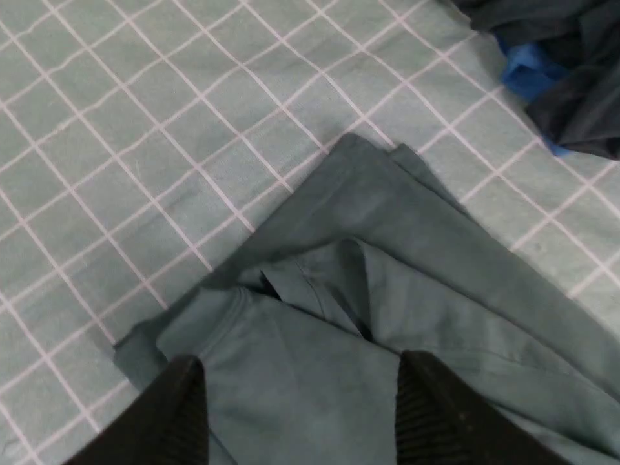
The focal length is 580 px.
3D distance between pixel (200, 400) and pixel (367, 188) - 31 cm.
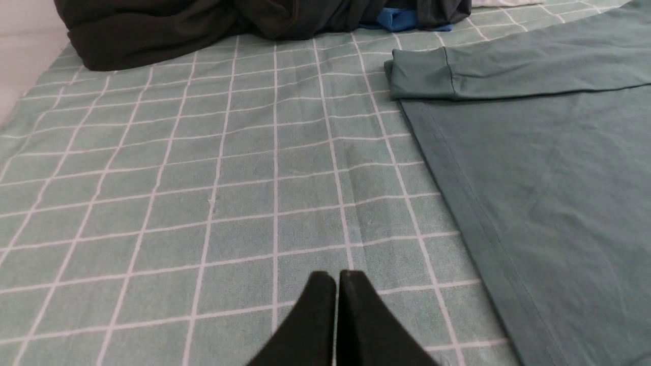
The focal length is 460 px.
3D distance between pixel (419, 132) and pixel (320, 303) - 30 cm.
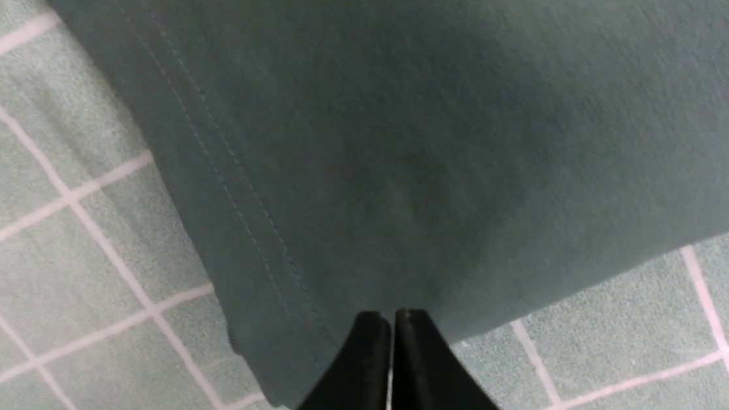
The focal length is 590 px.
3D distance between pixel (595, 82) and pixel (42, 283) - 16 cm.
